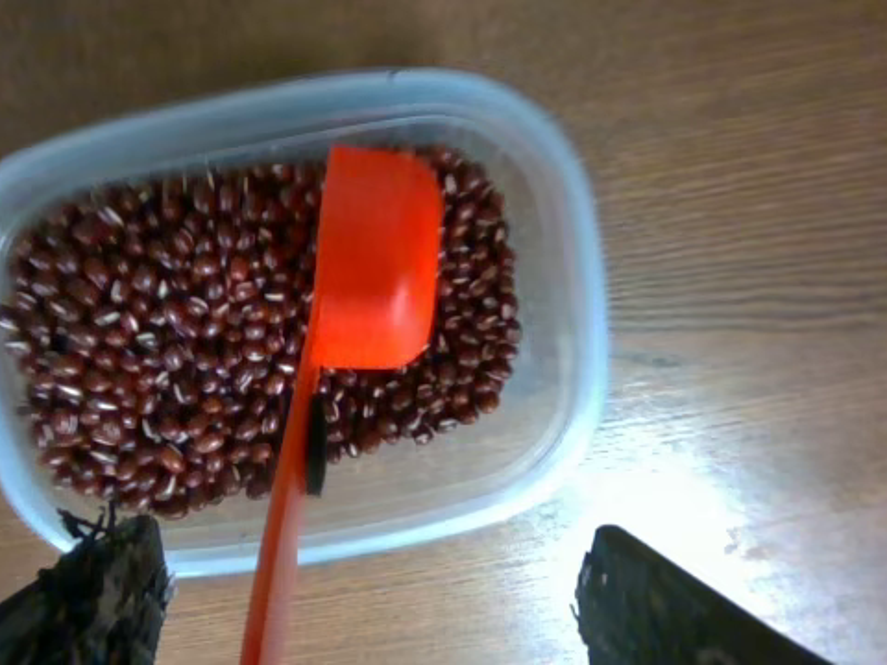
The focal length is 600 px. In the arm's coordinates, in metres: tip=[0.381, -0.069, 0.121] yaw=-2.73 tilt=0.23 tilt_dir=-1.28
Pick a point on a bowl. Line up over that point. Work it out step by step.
Bowl: pixel (413, 495)
Going straight down, the gripper lands at: (373, 386)
Gap right in the picture ≈ 0.010 m
Gap up in the picture ≈ -0.024 m
Picture right, in the arm's axes = (cos(yaw), sin(yaw)) = (cos(-2.73), sin(-2.73)) = (-0.916, -0.400)
Picture up, in the arm's axes = (-sin(yaw), cos(yaw)) = (0.400, -0.916)
Move = gap right · picture right + gap up · picture up = 0.010 · (-0.916, -0.400) + (-0.024) · (0.400, -0.916) = (-0.019, 0.018) m
New position = tip + move = (0.381, -0.069) + (-0.019, 0.018) = (0.362, -0.051) m
Length of the move = √((-0.019)² + 0.018²) = 0.026 m
Lined up before moving (within 0.02 m)? 0.026 ≥ 0.02, so no
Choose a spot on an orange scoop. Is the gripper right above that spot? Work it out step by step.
Orange scoop: pixel (372, 314)
Going straight down, the gripper lands at: (373, 386)
Gap right in the picture ≈ -0.001 m
Gap up in the picture ≈ 0.029 m
Picture right, in the arm's axes = (cos(yaw), sin(yaw)) = (cos(-2.73), sin(-2.73)) = (-0.916, -0.400)
Picture up, in the arm's axes = (-sin(yaw), cos(yaw)) = (0.400, -0.916)
Move = gap right · picture right + gap up · picture up = -0.001 · (-0.916, -0.400) + 0.029 · (0.400, -0.916) = (0.013, -0.026) m
New position = tip + move = (0.381, -0.069) + (0.013, -0.026) = (0.394, -0.095) m
Length of the move = √(0.013² + (-0.026)²) = 0.029 m
Lined up (within 0.02 m)? 0.029 ≥ 0.02, so no
